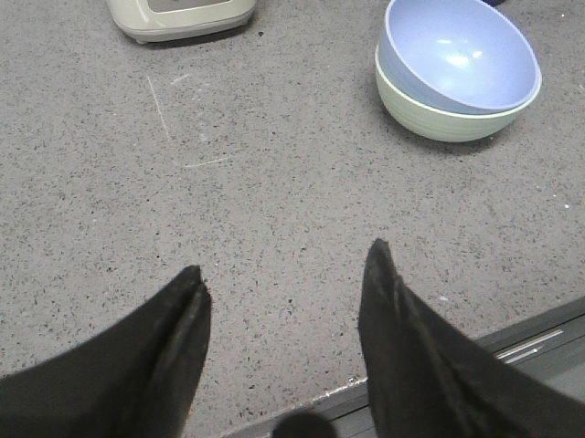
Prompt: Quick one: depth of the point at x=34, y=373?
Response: About 6.8 centimeters.

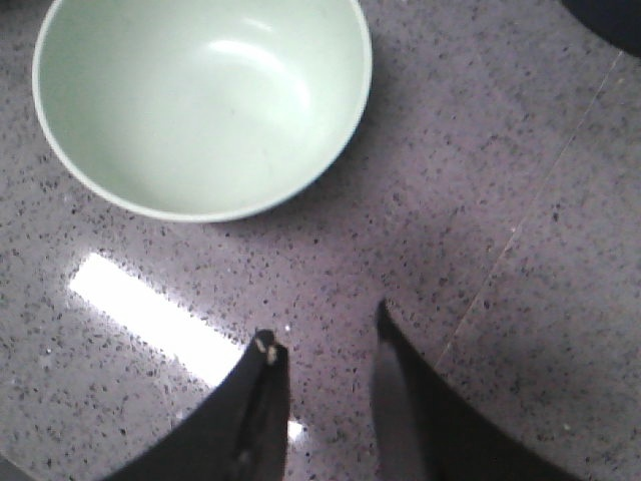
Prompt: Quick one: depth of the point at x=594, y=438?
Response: About 22.0 centimeters.

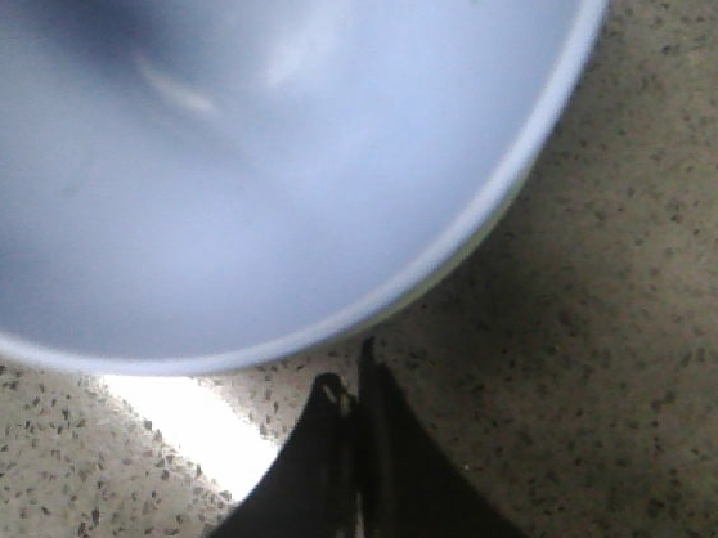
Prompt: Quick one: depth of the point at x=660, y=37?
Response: About 17.7 centimeters.

